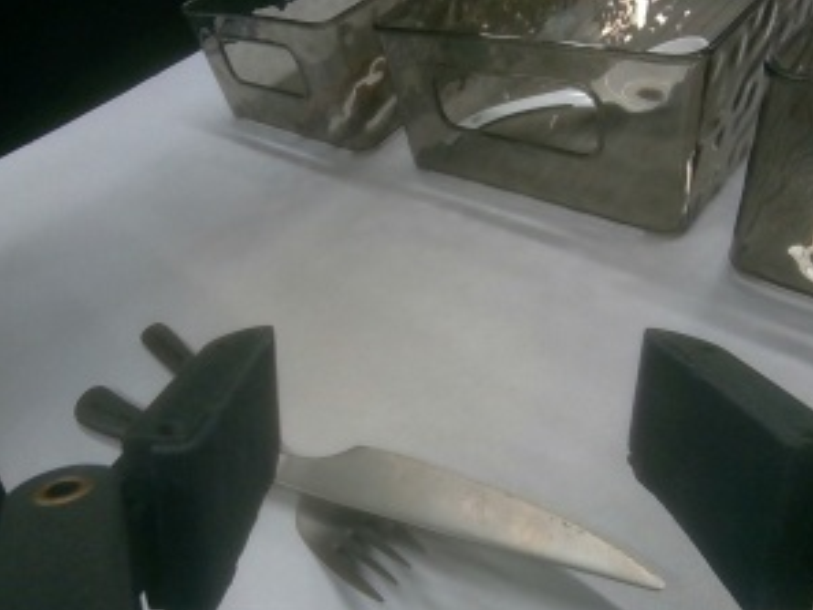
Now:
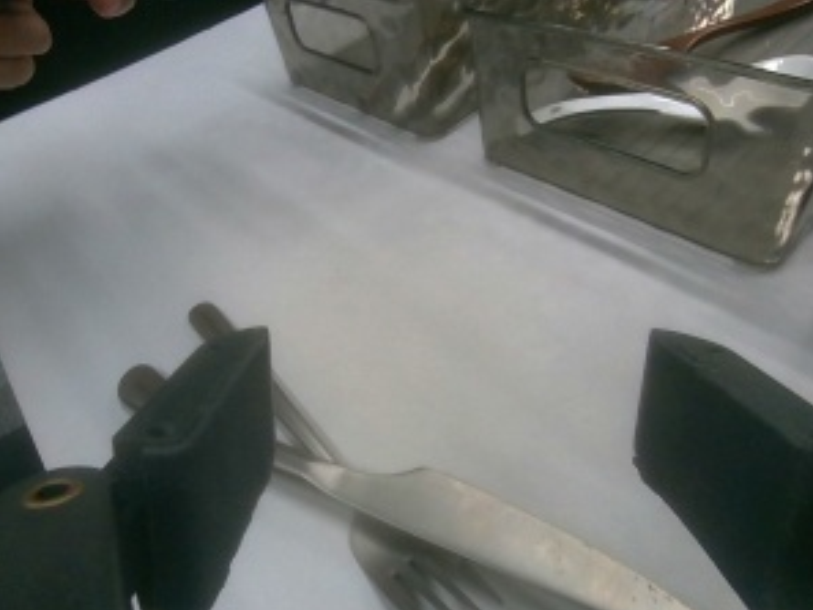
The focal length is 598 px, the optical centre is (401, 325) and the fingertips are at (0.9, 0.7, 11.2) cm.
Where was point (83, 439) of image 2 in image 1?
[42, 461]
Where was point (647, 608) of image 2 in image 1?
[562, 543]
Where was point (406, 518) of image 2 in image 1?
[343, 493]
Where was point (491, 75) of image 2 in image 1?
[411, 87]
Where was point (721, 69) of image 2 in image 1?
[600, 54]
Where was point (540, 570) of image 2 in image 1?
[466, 522]
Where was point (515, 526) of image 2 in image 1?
[443, 487]
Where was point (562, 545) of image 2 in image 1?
[485, 498]
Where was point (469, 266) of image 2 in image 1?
[403, 263]
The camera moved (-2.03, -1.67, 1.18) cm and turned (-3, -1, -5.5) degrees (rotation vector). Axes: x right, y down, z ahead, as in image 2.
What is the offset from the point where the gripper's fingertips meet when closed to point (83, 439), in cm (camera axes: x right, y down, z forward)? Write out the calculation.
Same point in image 1: (42, 461)
Lens distortion: small
Without the rotation = (42, 461) rotated by (3, 1, 5.5) degrees = (50, 394)
Disparity in y = 394 - 439 = -45 px
Pixels from centre = 394 - 325 = 69 px
Depth = (focal length * move down - pixels from centre * move ahead) / disparity = (598 * (-1.67) - 69 * 1.18) / (-45) = (-998.66 - 81.42) / (-45) = -1080.08 / (-45) = 24.0 cm
Right of the camera = (x - centre x) * depth / focal length = (83 - 401) * 24.0 / 598 = -12.8 cm
Down from the camera = (y - centre y) * depth / focal length = (439 - 325) * 24.0 / 598 = 4.6 cm
Offset = (right, down, depth) - fingertips = (-12.8, 4.6, 24.0) - (0.9, 0.7, 11.2) = (-13.7, 3.9, 12.8) cm
Is that point where the fingertips would close? no
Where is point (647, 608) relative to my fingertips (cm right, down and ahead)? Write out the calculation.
Same point in image 1: (562, 543)
Lens distortion: small
Without the rotation = (562, 543) rotated by (3, 1, 5.5) degrees = (550, 524)
Disparity in x = 550 - 647 = -97 px
Pixels from centre = 550 - 401 = 149 px
Depth = (focal length * move right - pixels from centre * move ahead) / disparity = (598 * (-2.03) - 149 * 1.18) / (-97) = (-1213.94 - 175.82) / (-97) = -1389.76 / (-97) = 14.3 cm
Right of the camera = (x - centre x) * depth / focal length = (647 - 401) * 14.3 / 598 = 5.9 cm
Down from the camera = (y - centre y) * depth / focal length = (608 - 325) * 14.3 / 598 = 6.8 cm
Offset = (right, down, depth) - fingertips = (5.9, 6.8, 14.3) - (0.9, 0.7, 11.2) = (5.0, 6.1, 3.1) cm
Is that point where the fingertips would close? no
